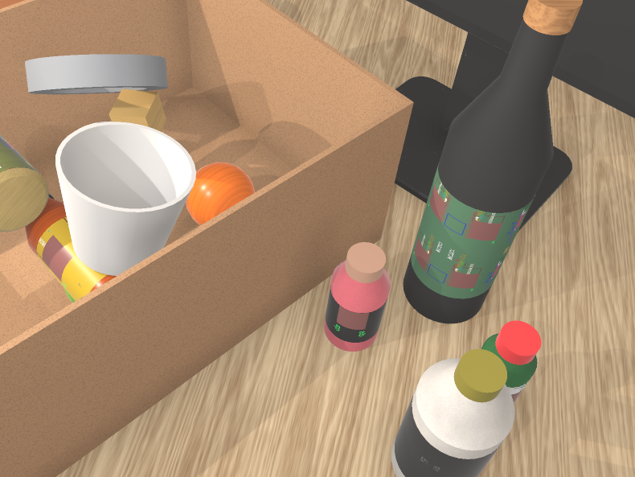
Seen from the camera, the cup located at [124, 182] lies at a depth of 500 millimetres.
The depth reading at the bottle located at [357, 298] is 526 millimetres.
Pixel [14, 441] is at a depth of 429 millimetres.
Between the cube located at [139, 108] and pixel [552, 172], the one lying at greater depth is pixel [552, 172].
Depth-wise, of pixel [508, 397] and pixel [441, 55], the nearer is pixel [508, 397].
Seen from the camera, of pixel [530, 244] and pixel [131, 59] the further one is pixel [530, 244].
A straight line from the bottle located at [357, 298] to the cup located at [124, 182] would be 195 millimetres long.
